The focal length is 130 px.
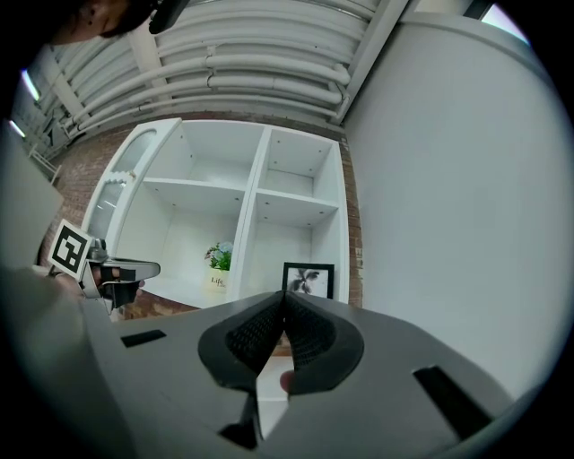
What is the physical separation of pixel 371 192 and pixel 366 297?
0.586 metres

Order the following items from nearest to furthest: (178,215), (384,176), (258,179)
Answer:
(258,179) < (178,215) < (384,176)

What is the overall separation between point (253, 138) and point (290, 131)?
0.163m

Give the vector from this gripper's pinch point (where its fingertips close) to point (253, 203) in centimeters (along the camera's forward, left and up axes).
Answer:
(25.1, 8.4, 12.0)

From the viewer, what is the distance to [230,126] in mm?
461

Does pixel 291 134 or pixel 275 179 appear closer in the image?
pixel 291 134

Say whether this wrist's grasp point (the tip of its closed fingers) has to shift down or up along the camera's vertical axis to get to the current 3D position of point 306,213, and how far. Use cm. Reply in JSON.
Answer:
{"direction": "up", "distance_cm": 10.2}

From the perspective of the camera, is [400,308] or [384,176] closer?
[400,308]

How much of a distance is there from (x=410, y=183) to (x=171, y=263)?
3.542 ft

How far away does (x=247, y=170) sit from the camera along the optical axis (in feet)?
2.148

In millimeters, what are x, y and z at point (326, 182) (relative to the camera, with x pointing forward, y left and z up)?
(527, -163, 185)

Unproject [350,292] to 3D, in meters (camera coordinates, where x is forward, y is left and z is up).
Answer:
(0.638, -0.334, -0.345)

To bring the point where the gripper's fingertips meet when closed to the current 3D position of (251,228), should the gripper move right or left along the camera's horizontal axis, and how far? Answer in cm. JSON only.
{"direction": "left", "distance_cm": 9.7}

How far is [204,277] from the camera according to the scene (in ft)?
1.591

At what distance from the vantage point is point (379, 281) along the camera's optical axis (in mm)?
551

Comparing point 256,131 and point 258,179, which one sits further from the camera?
point 256,131

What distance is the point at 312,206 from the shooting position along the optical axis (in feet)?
1.371

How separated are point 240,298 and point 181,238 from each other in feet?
1.379

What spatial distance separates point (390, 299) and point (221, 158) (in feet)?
3.468

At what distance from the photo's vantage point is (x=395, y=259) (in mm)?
493

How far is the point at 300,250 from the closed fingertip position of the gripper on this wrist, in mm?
492

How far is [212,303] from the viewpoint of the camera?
284 millimetres

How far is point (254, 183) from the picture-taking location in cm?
37.6

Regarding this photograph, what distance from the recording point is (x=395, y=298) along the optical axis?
1.443 ft

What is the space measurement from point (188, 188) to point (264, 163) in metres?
0.262

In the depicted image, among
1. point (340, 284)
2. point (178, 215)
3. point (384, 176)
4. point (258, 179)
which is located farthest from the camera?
point (384, 176)

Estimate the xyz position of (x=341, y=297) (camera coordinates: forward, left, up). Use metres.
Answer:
(0.328, -0.146, -0.188)
